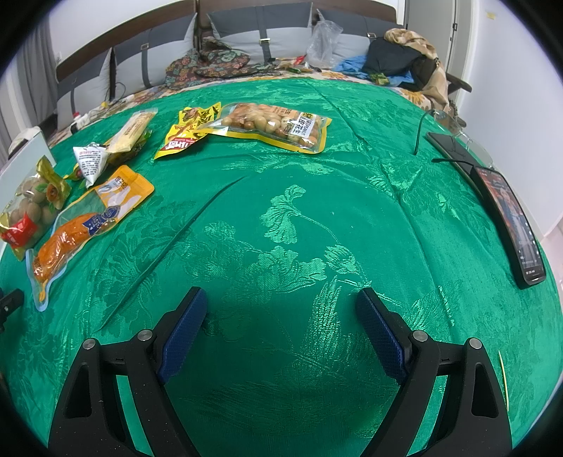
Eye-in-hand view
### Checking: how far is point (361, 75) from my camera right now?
about 30.6 inches

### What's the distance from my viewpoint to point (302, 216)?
about 6.0 inches

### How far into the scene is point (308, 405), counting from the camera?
about 3.2 inches

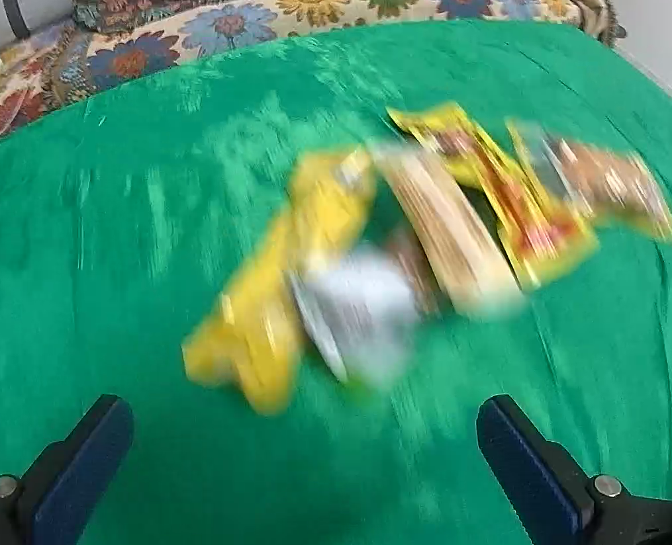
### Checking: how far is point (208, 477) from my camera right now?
about 6.5 inches

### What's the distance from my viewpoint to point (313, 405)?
about 7.3 inches

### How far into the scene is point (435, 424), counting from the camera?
about 7.2 inches

